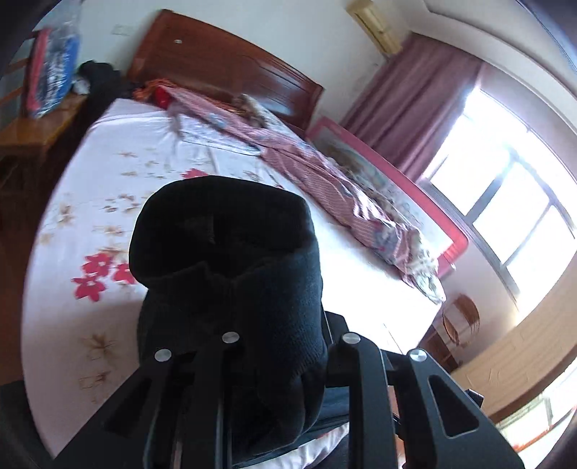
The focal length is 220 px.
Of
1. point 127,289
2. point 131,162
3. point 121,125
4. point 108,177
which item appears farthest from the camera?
point 121,125

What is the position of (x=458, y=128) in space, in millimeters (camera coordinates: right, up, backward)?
(1805, 1202, -1568)

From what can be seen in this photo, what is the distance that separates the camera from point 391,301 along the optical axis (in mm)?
758

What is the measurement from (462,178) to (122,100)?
282.6 cm

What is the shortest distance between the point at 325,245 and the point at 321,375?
0.731 meters

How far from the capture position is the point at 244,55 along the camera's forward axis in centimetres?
131.6

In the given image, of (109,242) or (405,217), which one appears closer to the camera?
(109,242)

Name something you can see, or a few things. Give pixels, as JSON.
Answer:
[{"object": "pants", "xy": [231, 274]}]

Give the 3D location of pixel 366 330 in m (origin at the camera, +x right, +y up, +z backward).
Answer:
(0.222, -0.246, -0.558)

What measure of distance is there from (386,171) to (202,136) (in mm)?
1368

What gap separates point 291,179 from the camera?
3.579 ft

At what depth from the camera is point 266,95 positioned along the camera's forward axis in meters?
1.704

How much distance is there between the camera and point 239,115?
134.7cm

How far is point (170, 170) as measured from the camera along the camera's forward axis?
58.5 centimetres

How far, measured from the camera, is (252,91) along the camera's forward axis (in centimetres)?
160.2

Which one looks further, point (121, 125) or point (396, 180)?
point (396, 180)

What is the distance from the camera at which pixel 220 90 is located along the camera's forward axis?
4.777ft

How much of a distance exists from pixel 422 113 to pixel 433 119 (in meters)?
0.163
